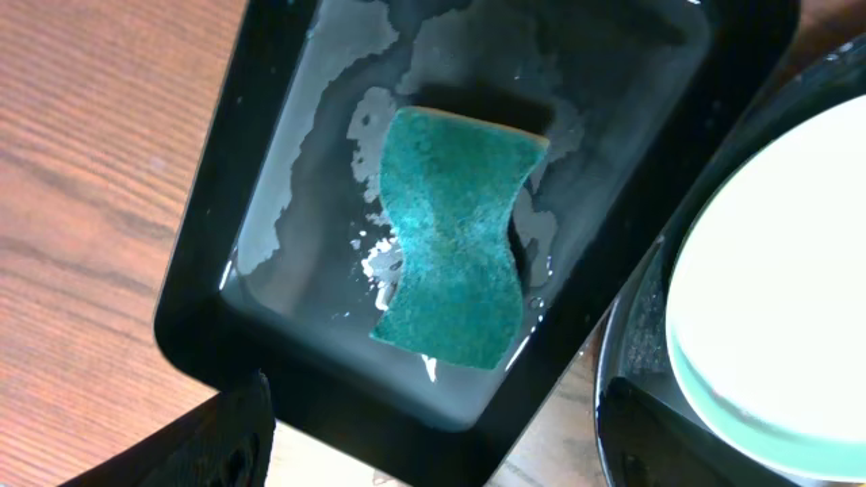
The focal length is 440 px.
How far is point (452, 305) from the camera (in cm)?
20.6
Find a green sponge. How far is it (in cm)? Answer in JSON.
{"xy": [458, 160], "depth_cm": 18.3}
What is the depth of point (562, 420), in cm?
25.2
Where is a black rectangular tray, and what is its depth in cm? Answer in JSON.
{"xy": [627, 76], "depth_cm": 19.6}
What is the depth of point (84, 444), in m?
0.30
